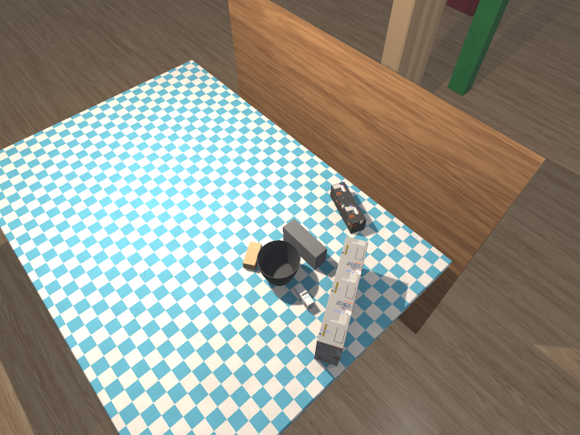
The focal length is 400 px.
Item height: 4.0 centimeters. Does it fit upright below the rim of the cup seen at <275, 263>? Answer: yes
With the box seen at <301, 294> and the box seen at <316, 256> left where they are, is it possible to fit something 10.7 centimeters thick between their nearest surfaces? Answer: no
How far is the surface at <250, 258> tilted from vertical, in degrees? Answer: around 90°
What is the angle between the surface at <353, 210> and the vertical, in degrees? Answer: around 90°
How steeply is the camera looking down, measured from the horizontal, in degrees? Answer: around 55°
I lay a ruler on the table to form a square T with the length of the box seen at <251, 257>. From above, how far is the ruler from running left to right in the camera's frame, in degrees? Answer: around 13°
